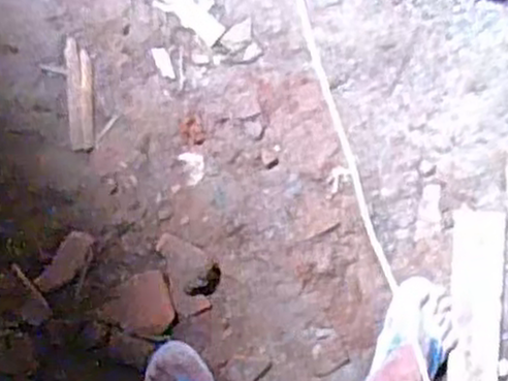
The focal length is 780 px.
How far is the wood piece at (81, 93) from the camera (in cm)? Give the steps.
Edge pixels: (73, 37), (81, 150)
True size ≈ 15.4 cm
Size in the image = √((81 - 73)² + (150 - 37)²) = 113 px
Depth = focal length · true size / size in the image = 780 · 15.4 / 113 = 106.3 cm
